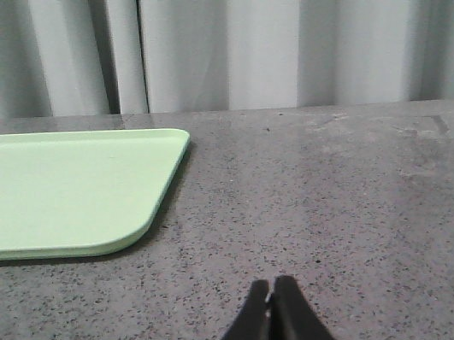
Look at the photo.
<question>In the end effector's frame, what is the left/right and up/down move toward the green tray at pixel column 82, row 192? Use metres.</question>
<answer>Aligning the claw with the green tray at pixel column 82, row 192 in the gripper's own frame takes 0.176 m left and 0.062 m down.</answer>
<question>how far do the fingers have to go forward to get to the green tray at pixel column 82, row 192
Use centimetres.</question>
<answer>The green tray at pixel column 82, row 192: 26.2 cm.</answer>
